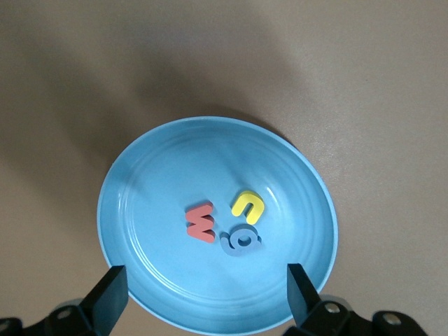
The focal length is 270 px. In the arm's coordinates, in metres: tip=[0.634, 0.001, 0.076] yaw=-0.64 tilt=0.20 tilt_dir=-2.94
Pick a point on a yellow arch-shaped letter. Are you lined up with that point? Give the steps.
Yellow arch-shaped letter: at (248, 197)
Spot straight below the gripper: (223, 216)
Error right in the image ≈ 0.021 m
Error up in the image ≈ 0.020 m
Image right, in the arm's axes = (cos(yaw), sin(yaw)) = (cos(-0.64), sin(-0.64)) = (0.802, -0.597)
Image up, in the arm's axes = (-sin(yaw), cos(yaw)) = (0.597, 0.802)
Move = error right * image right + error up * image up = 0.021 * (0.802, -0.597) + 0.020 * (0.597, 0.802) = (0.029, 0.004) m
Target = tip + move = (0.634, 0.001) + (0.029, 0.004) = (0.663, 0.005) m
Length of the move = sqrt(0.029^2 + 0.004^2) = 0.029 m
Lined up (within 0.02 m)? 0.029 >= 0.02, so no
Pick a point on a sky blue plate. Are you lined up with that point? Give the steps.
Sky blue plate: at (189, 162)
Spot straight below the gripper: (223, 216)
Error right in the image ≈ -0.027 m
Error up in the image ≈ 0.047 m
Image right, in the arm's axes = (cos(yaw), sin(yaw)) = (cos(-0.64), sin(-0.64)) = (0.802, -0.597)
Image up, in the arm's axes = (-sin(yaw), cos(yaw)) = (0.597, 0.802)
Move = error right * image right + error up * image up = -0.027 * (0.802, -0.597) + 0.047 * (0.597, 0.802) = (0.006, 0.054) m
Target = tip + move = (0.634, 0.001) + (0.006, 0.054) = (0.640, 0.055) m
Length of the move = sqrt(0.006^2 + 0.054^2) = 0.054 m
Lined up (within 0.02 m)? 0.054 >= 0.02, so no
